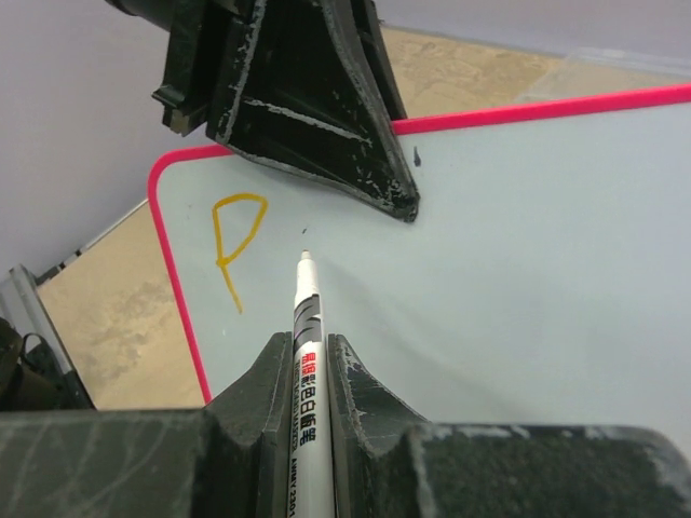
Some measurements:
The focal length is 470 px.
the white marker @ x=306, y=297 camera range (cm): 14.7
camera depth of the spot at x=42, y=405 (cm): 45.7
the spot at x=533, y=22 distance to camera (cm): 64.7
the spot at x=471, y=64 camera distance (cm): 67.7
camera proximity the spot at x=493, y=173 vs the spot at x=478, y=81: spot at x=493, y=173
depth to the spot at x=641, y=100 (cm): 15.6
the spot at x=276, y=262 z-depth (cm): 22.2
